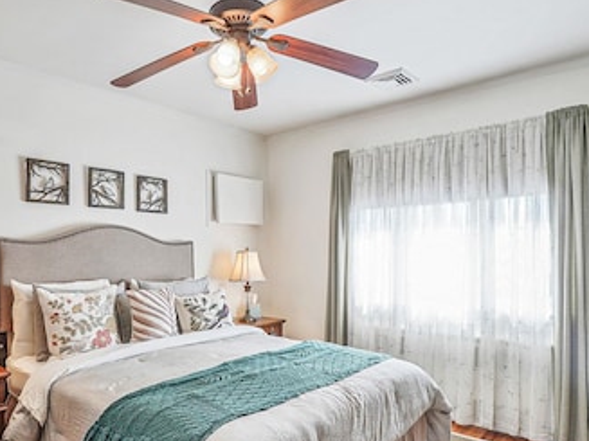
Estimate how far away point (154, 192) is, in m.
4.05
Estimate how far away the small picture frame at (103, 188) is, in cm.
373.0
